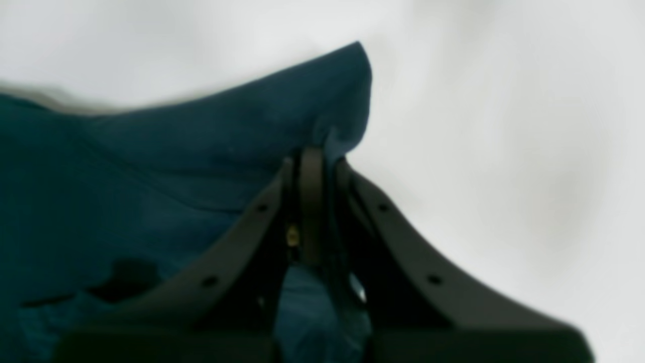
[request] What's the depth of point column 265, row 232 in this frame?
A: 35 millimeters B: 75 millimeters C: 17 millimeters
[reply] B: 75 millimeters
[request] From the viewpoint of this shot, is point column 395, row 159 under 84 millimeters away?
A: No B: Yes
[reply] A: No
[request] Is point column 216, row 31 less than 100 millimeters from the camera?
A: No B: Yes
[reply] A: No
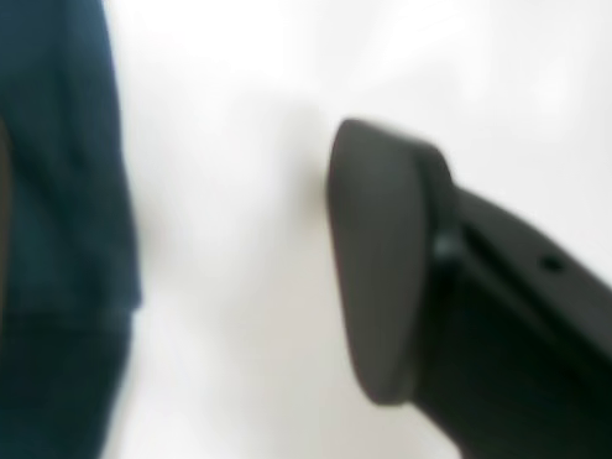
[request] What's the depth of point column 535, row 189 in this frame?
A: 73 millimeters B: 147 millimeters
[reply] B: 147 millimeters
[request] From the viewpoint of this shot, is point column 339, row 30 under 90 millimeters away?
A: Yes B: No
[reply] B: No
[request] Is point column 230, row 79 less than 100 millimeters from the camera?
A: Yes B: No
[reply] B: No
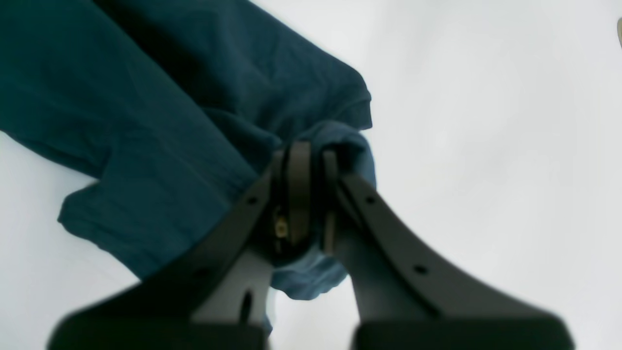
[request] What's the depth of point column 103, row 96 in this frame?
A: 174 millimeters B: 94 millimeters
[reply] A: 174 millimeters
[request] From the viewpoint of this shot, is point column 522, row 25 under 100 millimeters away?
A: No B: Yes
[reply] A: No
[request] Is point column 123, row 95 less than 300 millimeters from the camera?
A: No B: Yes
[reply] B: Yes
